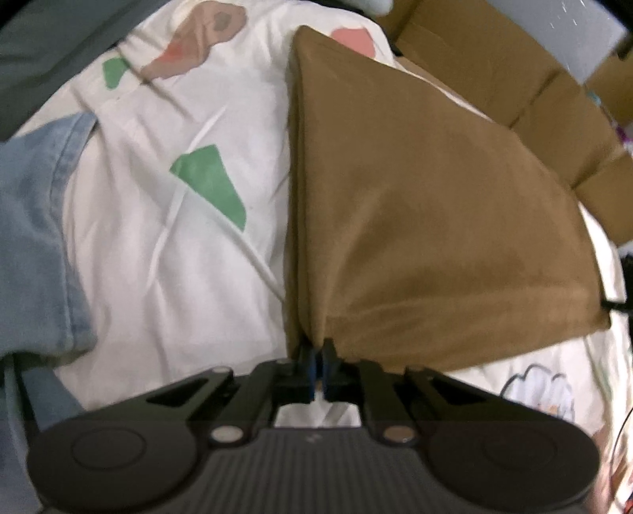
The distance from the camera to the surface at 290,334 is 6.6 in.
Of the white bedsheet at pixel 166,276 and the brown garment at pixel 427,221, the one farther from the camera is the brown garment.
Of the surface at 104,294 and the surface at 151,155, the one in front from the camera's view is the surface at 104,294.
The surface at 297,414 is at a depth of 5.8 in.
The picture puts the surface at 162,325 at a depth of 5.6 in.
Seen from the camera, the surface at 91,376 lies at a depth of 4.8 in.
